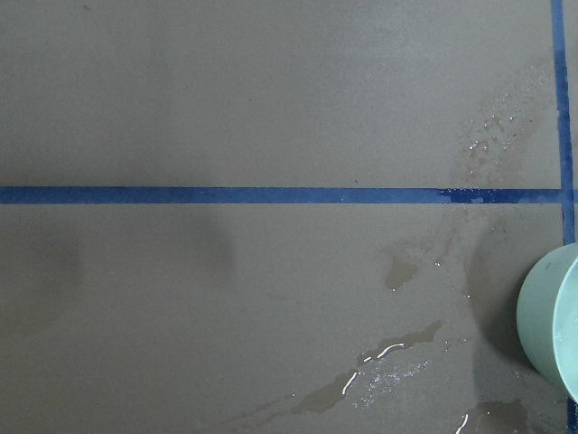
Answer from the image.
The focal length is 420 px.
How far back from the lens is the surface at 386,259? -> 10.6 inches.
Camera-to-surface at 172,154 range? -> 9.7 inches.
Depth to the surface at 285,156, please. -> 10.2 inches.
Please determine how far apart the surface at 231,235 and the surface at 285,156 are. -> 2.3 inches.
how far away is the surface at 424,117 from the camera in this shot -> 10.9 inches.
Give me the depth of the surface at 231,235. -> 9.9 inches.
